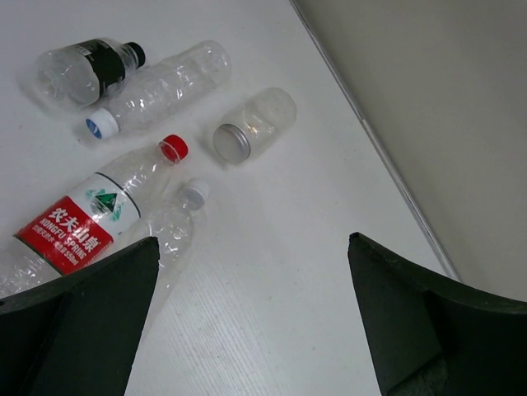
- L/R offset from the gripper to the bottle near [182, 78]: Left 3.9 inches
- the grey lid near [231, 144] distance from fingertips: 11.4 inches
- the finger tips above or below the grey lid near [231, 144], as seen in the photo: Below
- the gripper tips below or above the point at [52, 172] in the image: Below
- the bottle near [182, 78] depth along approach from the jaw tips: 11.9 inches
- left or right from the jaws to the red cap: Left
